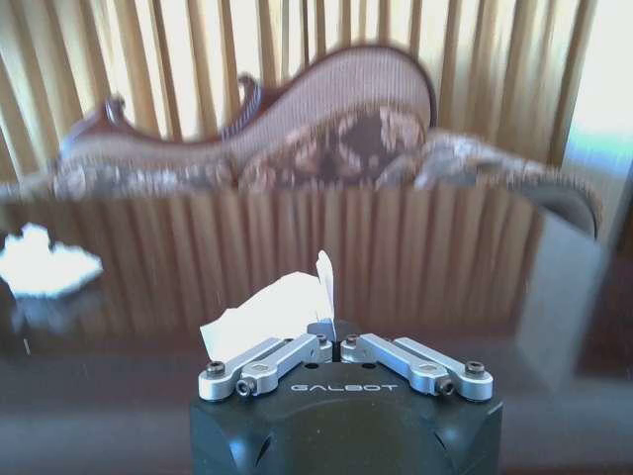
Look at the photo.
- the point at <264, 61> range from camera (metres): 2.1
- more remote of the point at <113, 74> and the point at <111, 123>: point at <113, 74>
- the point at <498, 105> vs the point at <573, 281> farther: point at <498, 105>
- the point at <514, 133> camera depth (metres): 2.3
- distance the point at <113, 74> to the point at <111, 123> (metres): 0.6
